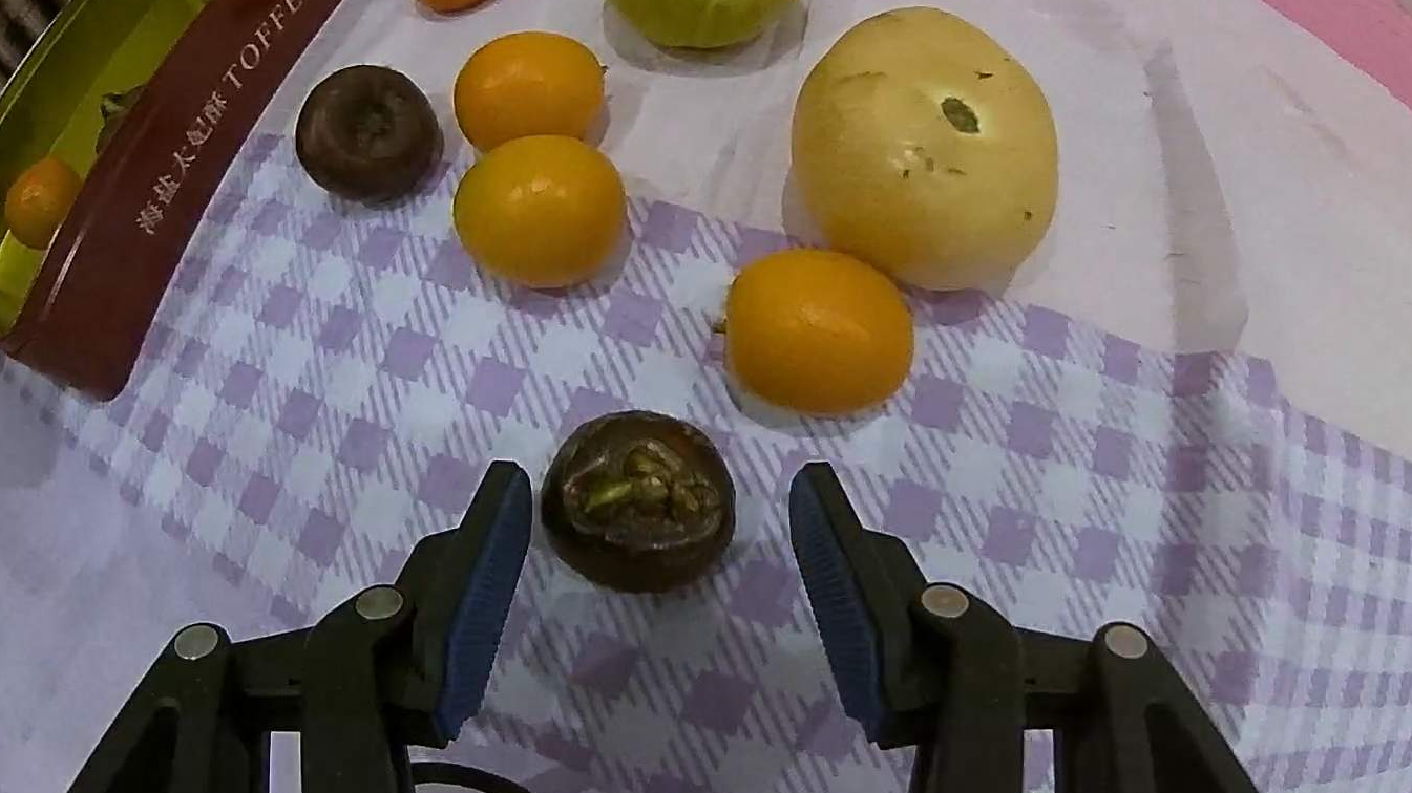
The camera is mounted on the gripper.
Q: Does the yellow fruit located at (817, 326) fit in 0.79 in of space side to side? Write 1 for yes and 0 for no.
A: 0
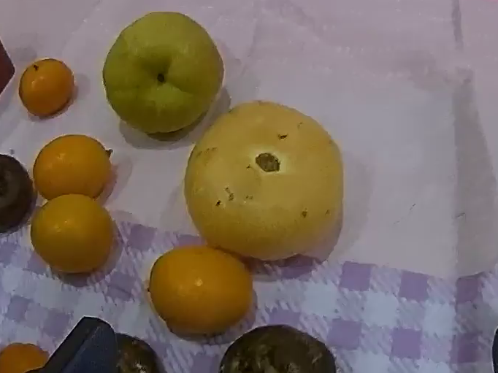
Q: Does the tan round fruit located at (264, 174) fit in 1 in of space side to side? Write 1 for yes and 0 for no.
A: 0
